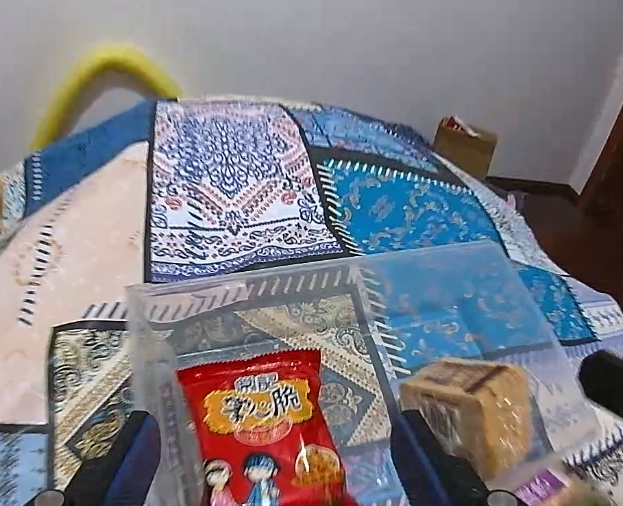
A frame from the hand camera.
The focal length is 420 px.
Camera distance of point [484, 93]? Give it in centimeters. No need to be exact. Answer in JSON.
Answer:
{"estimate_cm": 147}
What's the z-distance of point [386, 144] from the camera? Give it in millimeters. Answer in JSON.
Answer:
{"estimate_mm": 550}
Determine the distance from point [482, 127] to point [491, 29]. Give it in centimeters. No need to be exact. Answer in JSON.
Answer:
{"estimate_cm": 43}
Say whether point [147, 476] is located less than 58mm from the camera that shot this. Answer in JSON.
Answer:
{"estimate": false}
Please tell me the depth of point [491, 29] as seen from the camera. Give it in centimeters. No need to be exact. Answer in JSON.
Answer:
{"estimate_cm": 128}
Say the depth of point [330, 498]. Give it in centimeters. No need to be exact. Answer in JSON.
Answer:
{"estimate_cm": 19}
